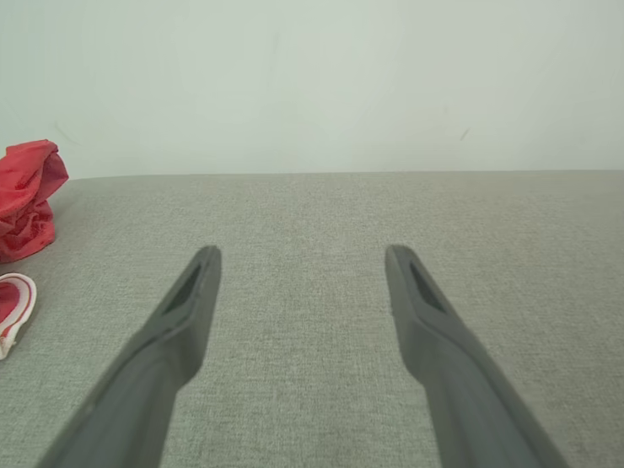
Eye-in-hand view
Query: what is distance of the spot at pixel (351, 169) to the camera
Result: 62.4 cm.
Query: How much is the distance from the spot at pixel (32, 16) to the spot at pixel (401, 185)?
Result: 52.2 cm.
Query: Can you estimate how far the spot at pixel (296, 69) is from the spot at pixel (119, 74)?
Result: 24.3 cm.
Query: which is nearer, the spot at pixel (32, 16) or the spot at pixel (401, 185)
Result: The spot at pixel (401, 185).
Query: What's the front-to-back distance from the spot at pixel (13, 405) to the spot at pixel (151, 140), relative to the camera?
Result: 38.8 cm.
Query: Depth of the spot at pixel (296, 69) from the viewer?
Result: 55.7 cm.
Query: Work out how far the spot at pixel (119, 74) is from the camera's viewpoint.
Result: 55.2 cm.
